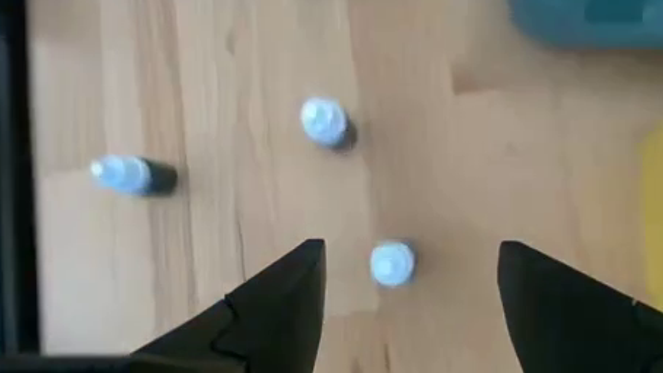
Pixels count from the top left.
**Is the white-capped cylindrical bottle at (x=392, y=267) further away from the camera than the wood-grain counter at (x=200, y=95)? (Y/N)**
N

**How far is pixel (x=429, y=110) from where the picture was taken?**
22.5 cm

**I'm trying to tell which is farther from the camera, pixel (x=295, y=316) or pixel (x=98, y=60).**
Pixel (x=98, y=60)

**From where this photo was taken, how far away is pixel (x=618, y=279)?**
19.9 cm

**Pixel (x=331, y=64) is how far from the camera?**
23.9 cm

**Find the depth of pixel (x=446, y=146).**
22.2 cm

